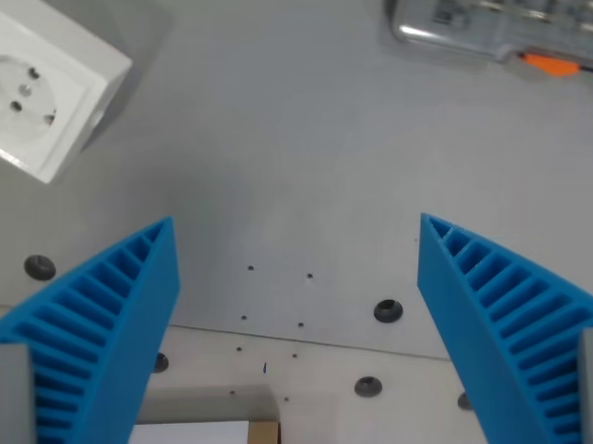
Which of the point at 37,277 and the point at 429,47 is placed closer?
the point at 429,47

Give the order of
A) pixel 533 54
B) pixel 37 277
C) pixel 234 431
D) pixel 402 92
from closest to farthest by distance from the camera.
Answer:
pixel 533 54, pixel 402 92, pixel 37 277, pixel 234 431

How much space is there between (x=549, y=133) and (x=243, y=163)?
0.17 m

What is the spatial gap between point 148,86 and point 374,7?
12.0 cm

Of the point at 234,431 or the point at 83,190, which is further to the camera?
the point at 234,431

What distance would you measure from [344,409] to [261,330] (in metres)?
0.08

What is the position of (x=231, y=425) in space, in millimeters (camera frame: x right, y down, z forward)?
(-43, 135, 408)

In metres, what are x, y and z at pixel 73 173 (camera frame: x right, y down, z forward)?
(-0.122, -0.026, 0.338)

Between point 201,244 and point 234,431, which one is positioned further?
point 234,431

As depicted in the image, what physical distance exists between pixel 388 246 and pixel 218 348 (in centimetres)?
12.6

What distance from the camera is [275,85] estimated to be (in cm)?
31.8

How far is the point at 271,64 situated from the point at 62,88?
10.2 cm

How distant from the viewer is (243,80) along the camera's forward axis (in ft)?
1.04

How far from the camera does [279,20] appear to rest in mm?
304

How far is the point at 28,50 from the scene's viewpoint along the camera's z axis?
0.860 ft

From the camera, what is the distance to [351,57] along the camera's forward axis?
312 millimetres

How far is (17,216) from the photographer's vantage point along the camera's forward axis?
34.8 cm

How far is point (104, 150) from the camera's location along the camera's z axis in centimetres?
33.2

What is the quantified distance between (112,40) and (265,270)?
15.1cm

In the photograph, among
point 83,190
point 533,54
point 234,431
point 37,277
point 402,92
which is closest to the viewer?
point 533,54

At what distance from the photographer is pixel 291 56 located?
31.2 centimetres

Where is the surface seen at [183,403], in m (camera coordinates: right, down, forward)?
(-0.075, 0.122, 0.409)

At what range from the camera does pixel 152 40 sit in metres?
0.31
